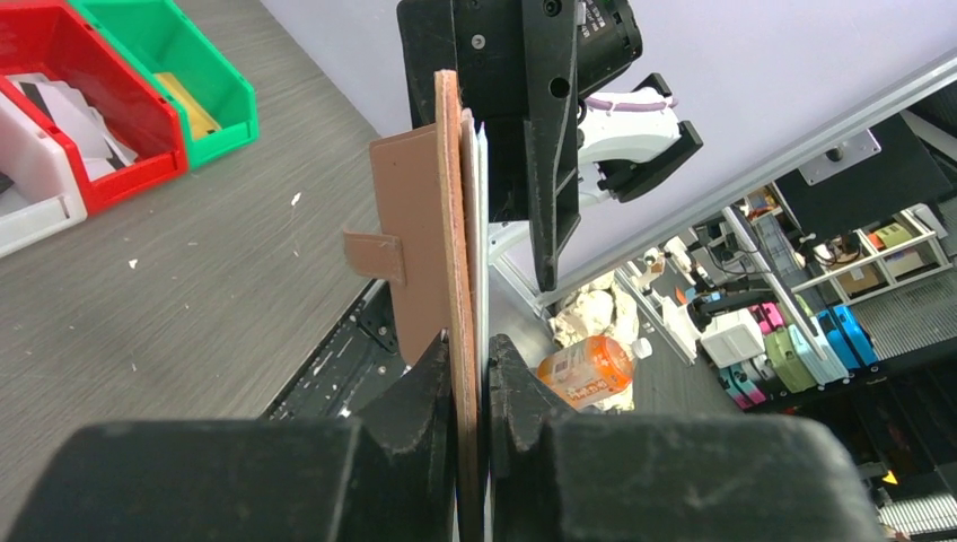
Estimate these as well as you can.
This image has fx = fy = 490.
Q1. How far in the gripper's pointing direction does the white bin @ <41, 203> lie beyond the fingertips? Use mm. Just the number.
A1. 219

Q2. Side offset from my fingertips to the white bin @ <41, 203>? Use mm.
A2. left: 360

